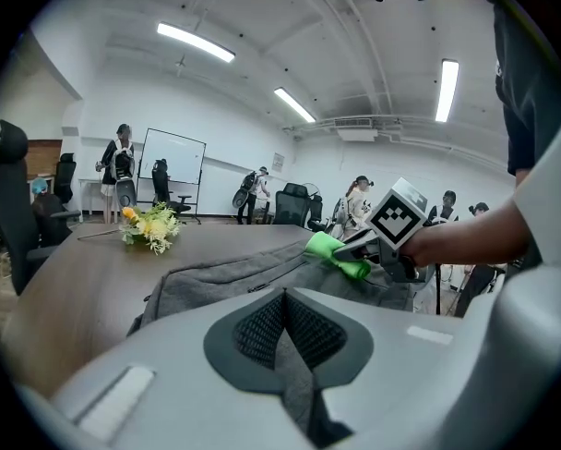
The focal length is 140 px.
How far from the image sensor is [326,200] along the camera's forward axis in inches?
149.17

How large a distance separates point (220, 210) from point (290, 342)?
3.609 meters

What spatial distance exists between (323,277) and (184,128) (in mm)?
3458

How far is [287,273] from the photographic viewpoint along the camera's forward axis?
281 mm

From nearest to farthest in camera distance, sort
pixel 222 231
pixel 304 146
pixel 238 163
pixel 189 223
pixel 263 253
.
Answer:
pixel 263 253 < pixel 222 231 < pixel 189 223 < pixel 238 163 < pixel 304 146

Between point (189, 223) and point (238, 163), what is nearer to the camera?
point (189, 223)

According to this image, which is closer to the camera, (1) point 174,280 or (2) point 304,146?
(1) point 174,280

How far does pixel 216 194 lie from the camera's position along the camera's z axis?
317.0 cm

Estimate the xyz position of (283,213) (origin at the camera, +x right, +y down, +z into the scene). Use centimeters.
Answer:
(4.3, -14.9, 184.5)

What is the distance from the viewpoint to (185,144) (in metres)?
2.124

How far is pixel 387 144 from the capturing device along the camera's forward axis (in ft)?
8.630

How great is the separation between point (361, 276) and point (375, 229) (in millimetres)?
119

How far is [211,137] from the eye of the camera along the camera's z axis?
2.599 m

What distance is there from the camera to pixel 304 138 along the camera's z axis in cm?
419.8

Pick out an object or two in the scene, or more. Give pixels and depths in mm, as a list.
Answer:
- cloth (328,251): 297 mm
- backpack (225,281): 219 mm

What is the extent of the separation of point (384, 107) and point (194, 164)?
4.173 m

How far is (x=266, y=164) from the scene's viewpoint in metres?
3.850

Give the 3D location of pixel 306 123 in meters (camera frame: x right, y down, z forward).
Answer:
(0.726, -2.803, 3.285)
